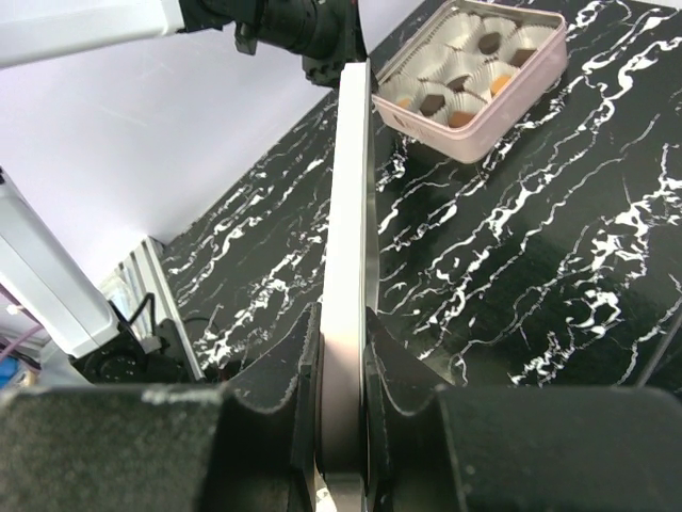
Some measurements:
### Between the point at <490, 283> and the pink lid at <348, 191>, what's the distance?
13 in.

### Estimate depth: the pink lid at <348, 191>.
5 in.

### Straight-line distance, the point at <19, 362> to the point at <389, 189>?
28 in.

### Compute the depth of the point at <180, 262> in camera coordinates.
27 in.

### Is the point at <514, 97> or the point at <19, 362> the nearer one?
The point at <514, 97>.

